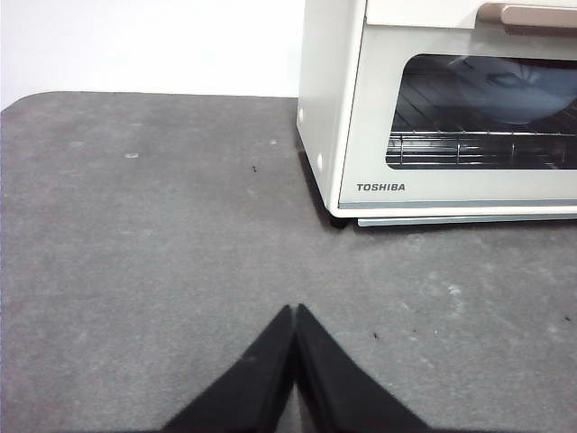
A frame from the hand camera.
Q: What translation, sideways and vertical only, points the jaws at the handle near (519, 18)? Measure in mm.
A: 135 to the right, then 96 up
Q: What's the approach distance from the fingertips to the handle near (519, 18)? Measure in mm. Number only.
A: 170
